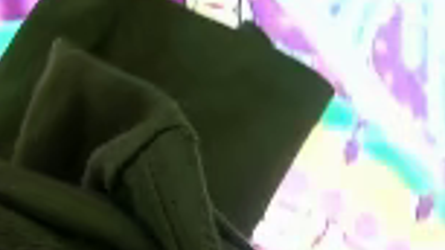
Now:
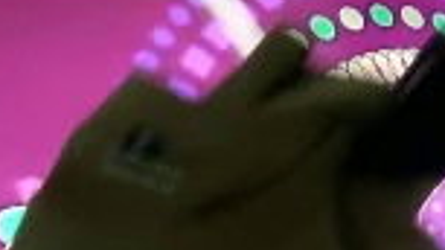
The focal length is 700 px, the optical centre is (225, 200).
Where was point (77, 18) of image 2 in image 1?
out of view
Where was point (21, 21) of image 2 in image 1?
out of view
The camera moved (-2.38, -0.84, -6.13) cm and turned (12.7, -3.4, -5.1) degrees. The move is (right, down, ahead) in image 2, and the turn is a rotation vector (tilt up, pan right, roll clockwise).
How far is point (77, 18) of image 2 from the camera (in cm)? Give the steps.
Match in image 1: out of view, so can't triangulate
Depth ≈ 44.6 cm
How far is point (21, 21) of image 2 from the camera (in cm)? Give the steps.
Match in image 1: out of view, so can't triangulate
Depth ≈ 42.9 cm
